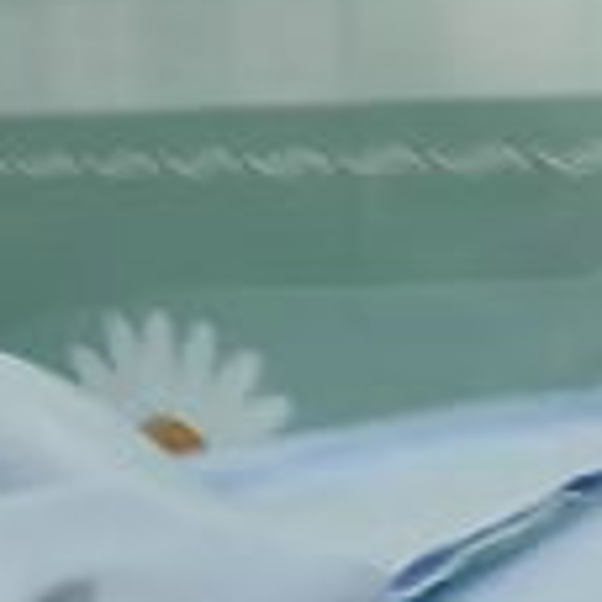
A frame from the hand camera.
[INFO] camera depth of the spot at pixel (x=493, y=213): 17 inches.
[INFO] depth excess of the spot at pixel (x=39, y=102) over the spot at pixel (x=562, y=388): 3 inches.
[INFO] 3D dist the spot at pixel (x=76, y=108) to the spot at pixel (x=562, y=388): 8 inches.
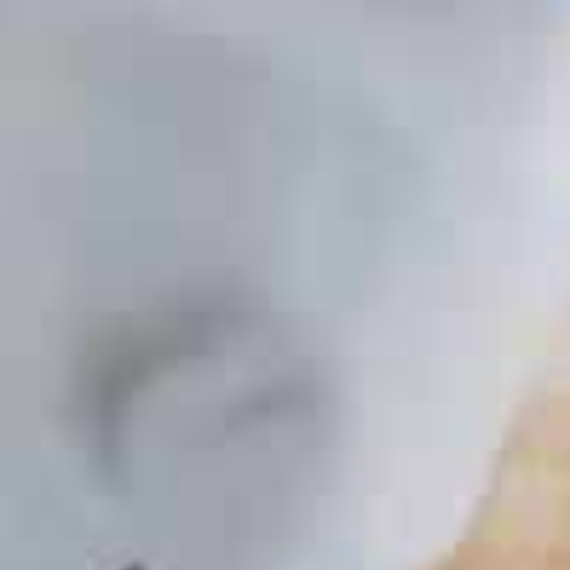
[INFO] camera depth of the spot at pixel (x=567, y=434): 23 inches.
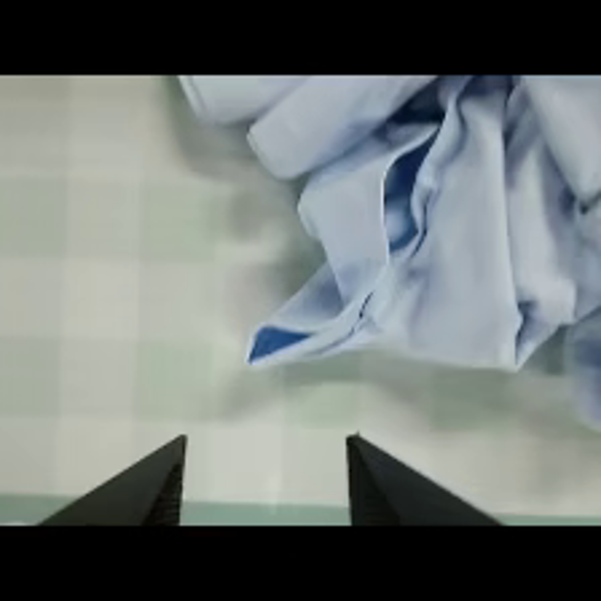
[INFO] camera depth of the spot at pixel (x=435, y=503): 6 inches.
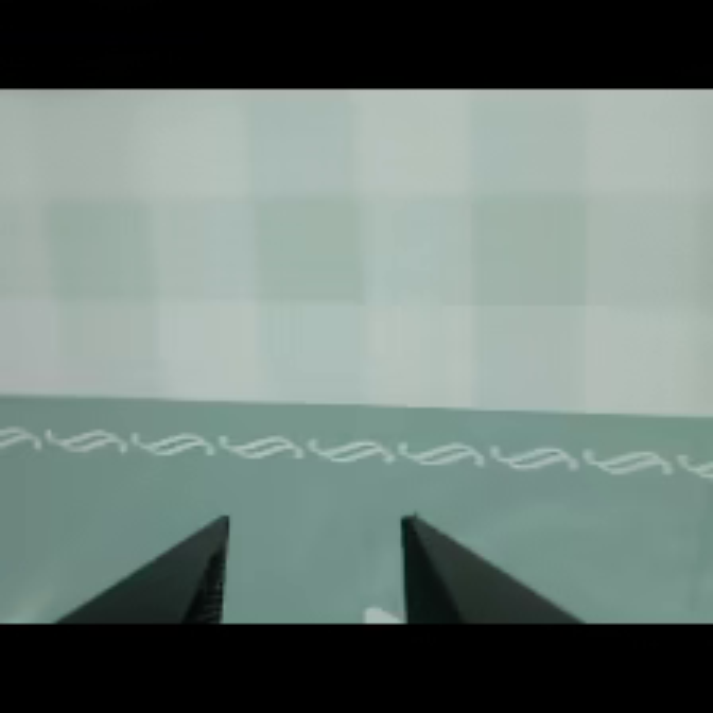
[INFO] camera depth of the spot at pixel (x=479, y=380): 11 inches.
